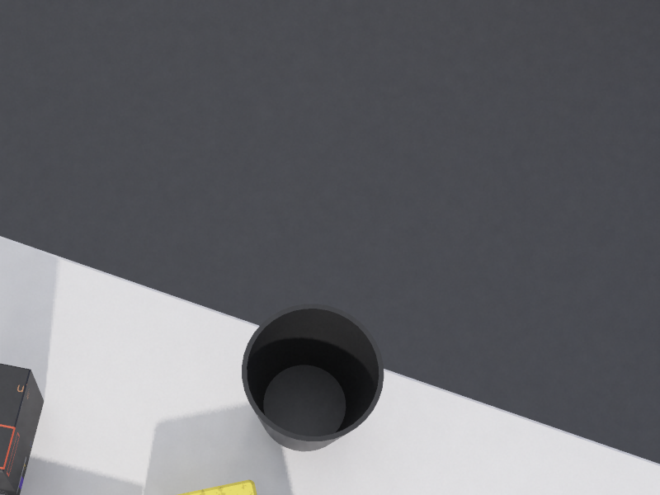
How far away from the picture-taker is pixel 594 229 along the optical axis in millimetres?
1731

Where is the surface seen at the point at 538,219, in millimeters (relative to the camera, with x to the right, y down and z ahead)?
(249, -33, 1730)

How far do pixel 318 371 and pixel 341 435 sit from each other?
97 millimetres

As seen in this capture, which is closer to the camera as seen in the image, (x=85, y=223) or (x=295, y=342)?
(x=295, y=342)

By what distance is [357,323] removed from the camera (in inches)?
33.40

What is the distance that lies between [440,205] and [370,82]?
0.18 metres

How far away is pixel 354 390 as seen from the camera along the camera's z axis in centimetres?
89.0

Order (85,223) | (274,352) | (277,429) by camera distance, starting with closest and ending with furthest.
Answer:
(277,429), (274,352), (85,223)

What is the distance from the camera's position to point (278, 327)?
85.8 centimetres

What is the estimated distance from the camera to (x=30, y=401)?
0.85 metres

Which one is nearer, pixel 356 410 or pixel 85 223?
pixel 356 410

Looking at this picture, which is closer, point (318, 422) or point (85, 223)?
point (318, 422)

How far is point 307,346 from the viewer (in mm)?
892

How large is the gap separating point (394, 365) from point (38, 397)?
817 mm

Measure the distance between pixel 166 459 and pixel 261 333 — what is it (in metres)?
0.11

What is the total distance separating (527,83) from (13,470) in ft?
3.60

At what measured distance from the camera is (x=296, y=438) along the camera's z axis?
0.82 metres

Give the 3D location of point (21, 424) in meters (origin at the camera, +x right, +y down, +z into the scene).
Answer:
(-0.178, 0.102, 0.834)

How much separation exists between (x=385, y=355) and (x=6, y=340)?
793 mm

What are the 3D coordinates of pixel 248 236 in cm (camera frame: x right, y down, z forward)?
(-9.5, -1.3, 169.3)

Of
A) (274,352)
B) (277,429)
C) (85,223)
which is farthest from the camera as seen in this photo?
(85,223)

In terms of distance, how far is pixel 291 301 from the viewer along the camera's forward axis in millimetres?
1669

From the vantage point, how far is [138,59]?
1.76 m
